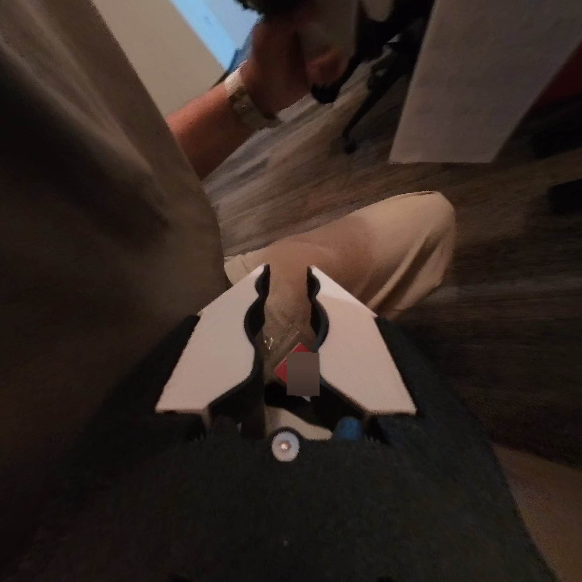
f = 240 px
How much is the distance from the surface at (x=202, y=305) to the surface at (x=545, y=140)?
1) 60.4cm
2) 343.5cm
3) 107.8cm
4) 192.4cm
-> 3
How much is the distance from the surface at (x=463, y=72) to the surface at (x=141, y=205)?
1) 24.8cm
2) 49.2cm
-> 2
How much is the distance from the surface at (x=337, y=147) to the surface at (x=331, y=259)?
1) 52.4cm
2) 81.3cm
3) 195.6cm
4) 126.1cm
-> 4
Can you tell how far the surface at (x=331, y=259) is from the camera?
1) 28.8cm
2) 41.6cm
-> 1
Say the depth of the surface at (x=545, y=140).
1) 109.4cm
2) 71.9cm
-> 2
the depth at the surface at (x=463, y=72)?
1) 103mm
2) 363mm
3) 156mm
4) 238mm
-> 2
